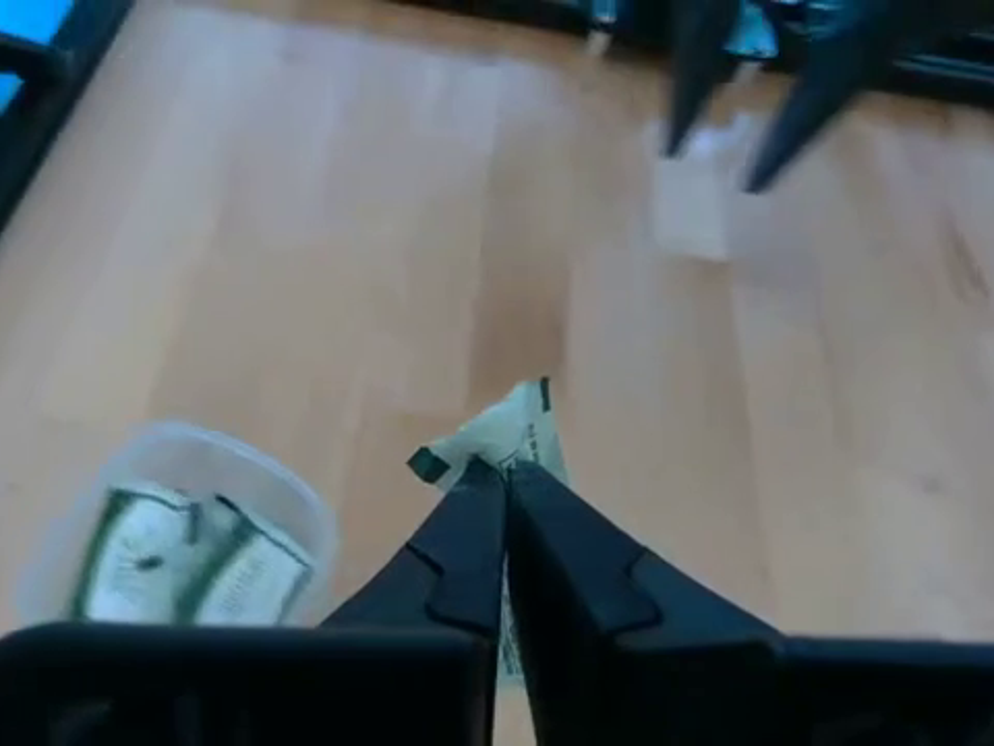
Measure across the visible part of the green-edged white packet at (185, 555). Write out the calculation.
Actual size ≈ 6.8 cm
Edges: (89, 550), (308, 562)
Size in pixels = √((308 - 89)² + (562 - 550)²) = 219 px
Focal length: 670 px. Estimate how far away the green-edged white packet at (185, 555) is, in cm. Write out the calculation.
Depth = focal length · actual size / size in pixels = 670 · 6.8 / 219 = 20.8 cm
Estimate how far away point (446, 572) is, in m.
0.069
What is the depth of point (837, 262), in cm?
39.2
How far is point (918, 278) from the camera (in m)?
0.394
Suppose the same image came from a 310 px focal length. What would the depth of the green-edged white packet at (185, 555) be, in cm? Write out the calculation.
Depth = focal length · actual size / size in pixels = 310 · 6.8 / 219 = 9.6 cm
